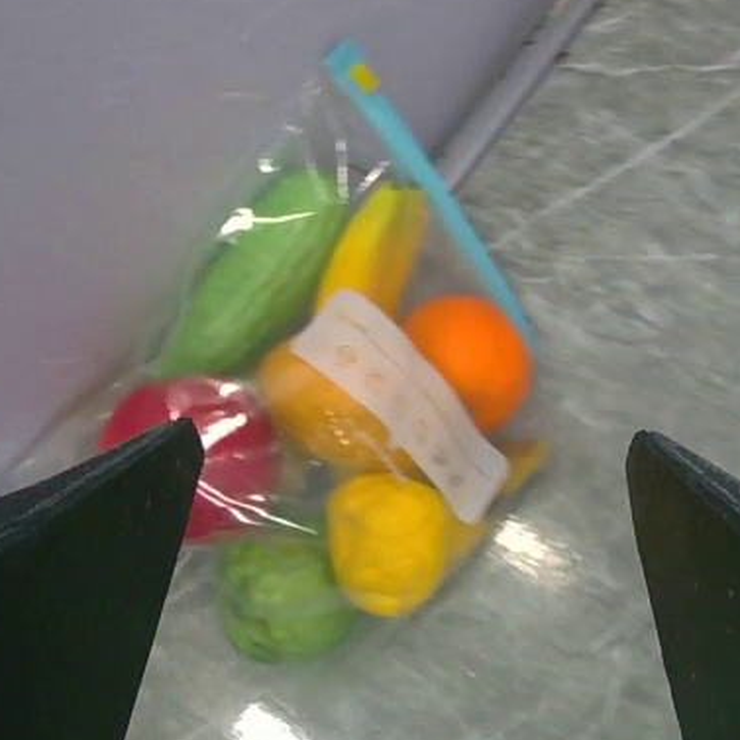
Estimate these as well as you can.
State whether the fingertips appear to the right or left of the orange at (468, 338) in the image.
(1) left
(2) right
1
From the banana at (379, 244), is the gripper toward the left or right edge of the image?
(1) right
(2) left
1
Is 40 cm forward too far, in the sense that the gripper's fingertips would go past the banana?
(1) Yes
(2) No
1
